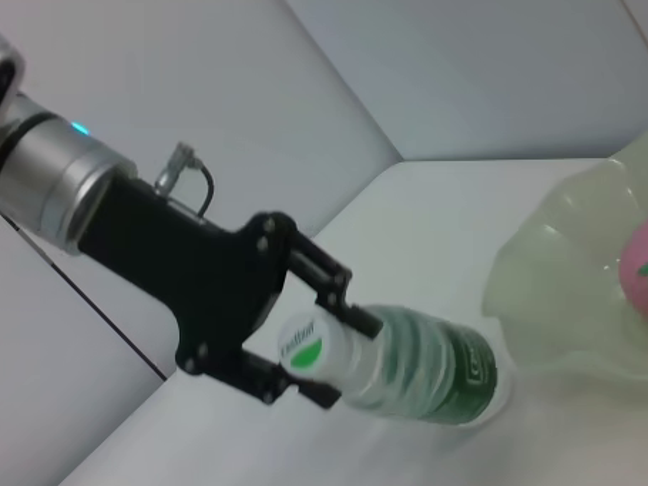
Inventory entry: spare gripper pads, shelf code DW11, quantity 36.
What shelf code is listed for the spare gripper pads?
DW11
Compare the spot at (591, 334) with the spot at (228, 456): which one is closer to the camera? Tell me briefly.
the spot at (591, 334)
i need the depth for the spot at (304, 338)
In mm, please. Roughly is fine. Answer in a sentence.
The spot at (304, 338) sits about 421 millimeters away.
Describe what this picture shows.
A black two-fingered gripper on a silver robot arm is at the capped end of a clear and green bottle on a white surface, with a pale bowl holding a pink object at the right.
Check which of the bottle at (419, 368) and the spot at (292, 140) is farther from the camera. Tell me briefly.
Looks like the spot at (292, 140).
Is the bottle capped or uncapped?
The bottle is capped.
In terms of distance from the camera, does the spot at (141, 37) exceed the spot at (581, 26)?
yes
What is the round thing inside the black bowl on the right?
The bowl is pale green, not black; it holds something pink.
